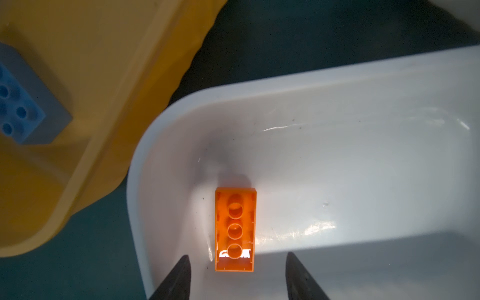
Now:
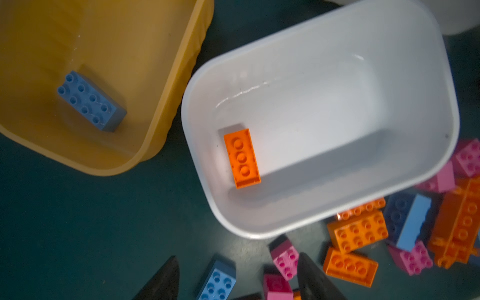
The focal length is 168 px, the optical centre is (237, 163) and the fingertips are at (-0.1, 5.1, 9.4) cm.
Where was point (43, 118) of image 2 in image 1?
out of view
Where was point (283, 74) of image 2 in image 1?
[330, 120]
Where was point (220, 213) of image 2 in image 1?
out of view
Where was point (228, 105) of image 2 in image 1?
[232, 142]
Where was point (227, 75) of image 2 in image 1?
[232, 116]
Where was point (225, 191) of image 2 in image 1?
[200, 267]
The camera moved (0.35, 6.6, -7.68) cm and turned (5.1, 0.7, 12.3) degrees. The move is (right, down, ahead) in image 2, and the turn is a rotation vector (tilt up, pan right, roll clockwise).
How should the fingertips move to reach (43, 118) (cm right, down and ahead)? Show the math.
In image 1: out of view, so can't triangulate
Depth by eye ≈ 18.7 cm
Right of the camera ≈ -21.7 cm
Down from the camera ≈ -4.8 cm
From the fingertips = (right, down, depth) - fingertips = (-21.7, -4.8, 18.7) - (-0.1, 5.1, 9.4) = (-21.6, -9.9, 9.3) cm
Would the fingertips close on that exact spot? no
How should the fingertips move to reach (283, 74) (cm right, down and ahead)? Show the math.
In image 1: (330, 120)
Lens distortion: small, but non-square pixels can throw off triangulation
Depth by eye ≈ 19.3 cm
Right of the camera ≈ 5.3 cm
Down from the camera ≈ -9.5 cm
From the fingertips = (right, down, depth) - fingertips = (5.3, -9.5, 19.3) - (-0.1, 5.1, 9.4) = (5.4, -14.6, 9.9) cm
Would the fingertips close on that exact spot? no
